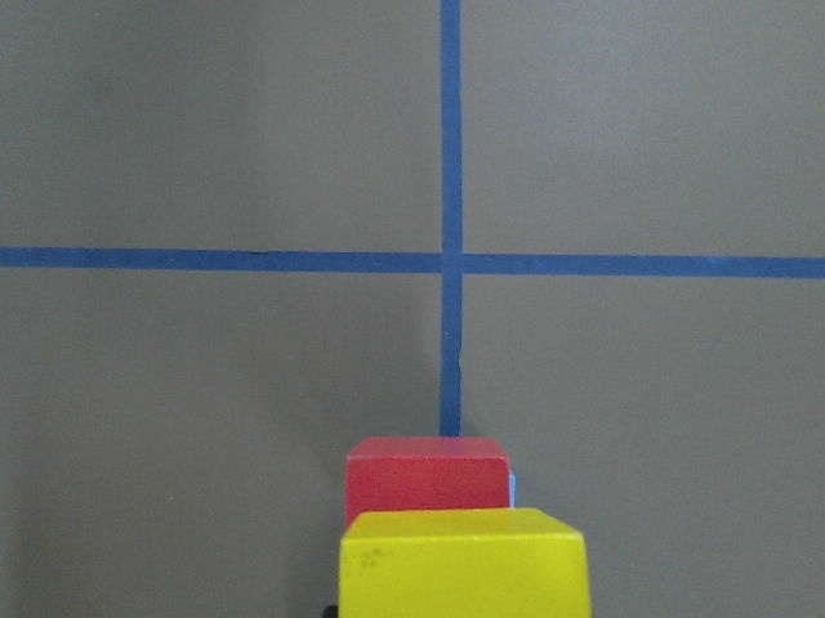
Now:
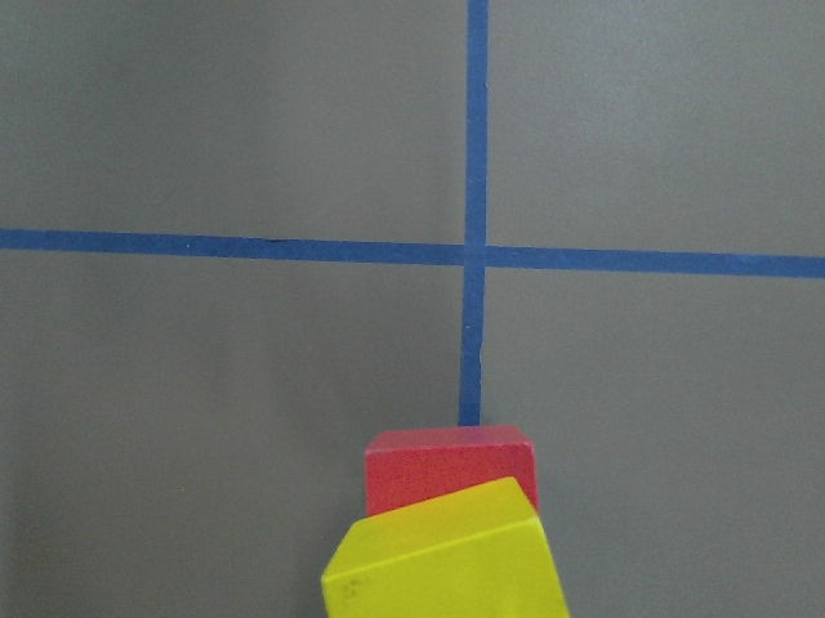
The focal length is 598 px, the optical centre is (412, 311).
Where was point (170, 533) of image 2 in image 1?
[160, 542]
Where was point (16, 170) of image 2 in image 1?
[2, 189]
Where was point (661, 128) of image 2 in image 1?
[631, 135]
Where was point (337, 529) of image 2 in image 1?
[322, 534]
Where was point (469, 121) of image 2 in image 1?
[444, 132]
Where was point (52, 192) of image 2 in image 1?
[38, 210]
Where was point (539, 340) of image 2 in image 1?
[516, 344]
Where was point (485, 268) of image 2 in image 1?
[463, 275]
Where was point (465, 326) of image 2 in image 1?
[445, 332]
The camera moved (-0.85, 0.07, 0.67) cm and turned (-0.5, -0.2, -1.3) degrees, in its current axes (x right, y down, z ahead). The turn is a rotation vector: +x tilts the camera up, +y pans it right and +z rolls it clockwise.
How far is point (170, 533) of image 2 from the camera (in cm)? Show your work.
Same point in image 1: (160, 542)
Lens distortion: small
Without the rotation = (160, 542) rotated by (0.5, 0.2, 1.3) degrees = (158, 530)
Parallax in x = 158 - 170 = -12 px
Pixels from centre = 158 - 412 = -254 px
Depth = (focal length · move right - pixels from centre · move ahead) / parallax = (598 · (-0.85) - (-254) · 0.67) / (-12) = (-508.3 - (-170.18)) / (-12) = -338.12 / (-12) = 28.2 cm
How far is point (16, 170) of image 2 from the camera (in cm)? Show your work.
Same point in image 1: (2, 189)
Lens distortion: small
Without the rotation = (2, 189) rotated by (0.5, 0.2, 1.3) degrees = (7, 175)
Parallax in x = 7 - 16 = -9 px, too small to triangulate
Depth by eye ≈ 29.4 cm
